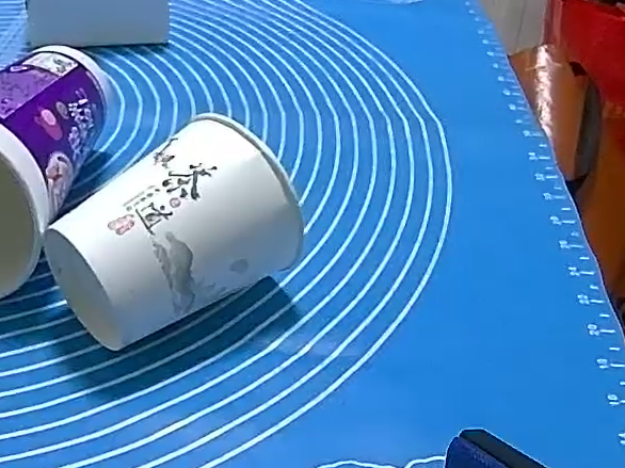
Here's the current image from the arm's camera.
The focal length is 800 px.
Does the left side of the frame lie nearer to the white ink-painted paper cup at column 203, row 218 than the right side does?
Yes
Is the white ink-painted paper cup's pixel x-coordinate less than half the image width?
Yes
